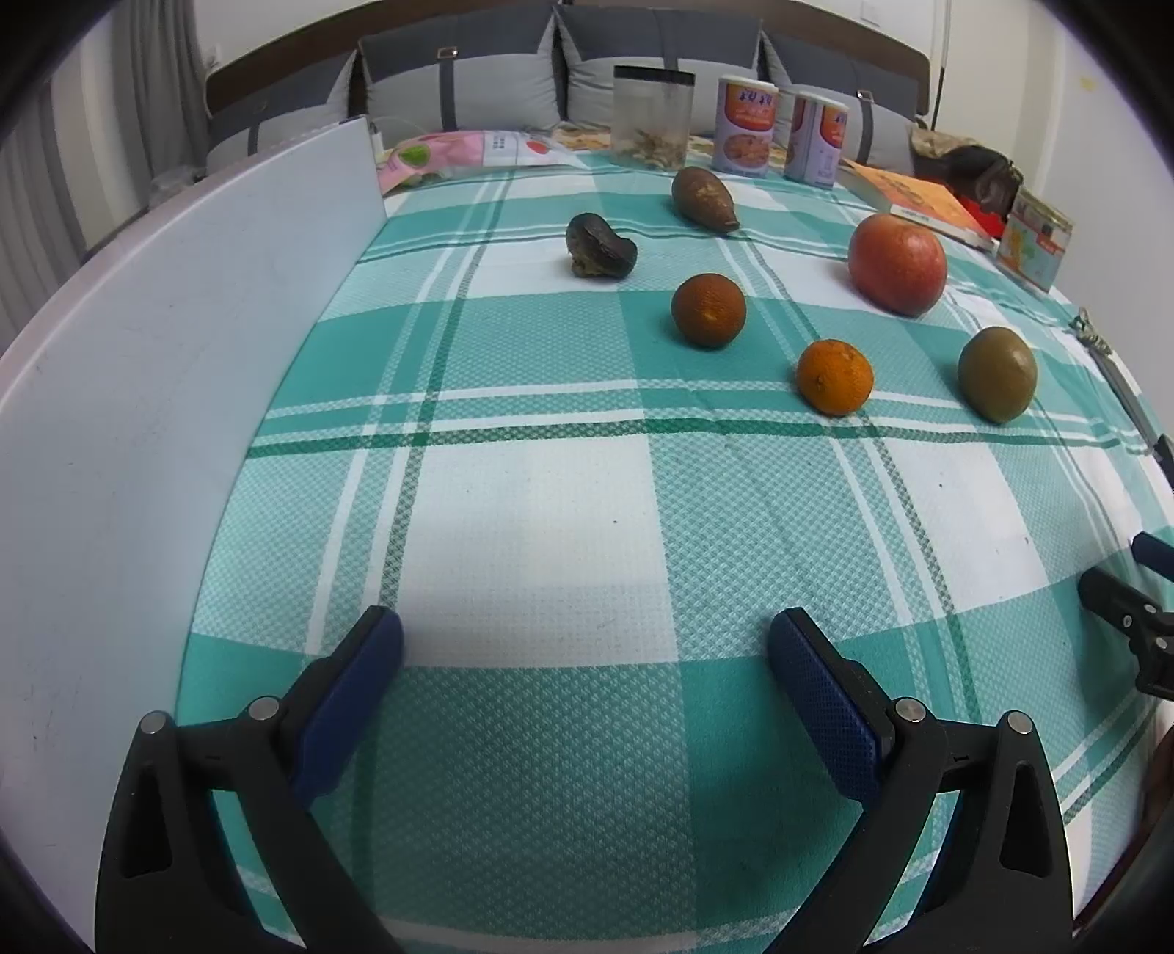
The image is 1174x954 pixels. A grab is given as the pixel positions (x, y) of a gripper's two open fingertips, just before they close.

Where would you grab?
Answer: [[772, 359], [886, 420]]

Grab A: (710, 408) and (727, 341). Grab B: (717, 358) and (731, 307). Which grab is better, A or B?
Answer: B

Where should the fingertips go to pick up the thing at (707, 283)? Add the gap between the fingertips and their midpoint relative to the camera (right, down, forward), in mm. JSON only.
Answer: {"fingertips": [[627, 320], [775, 324]], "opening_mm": 69, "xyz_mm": [54, -73, 184]}

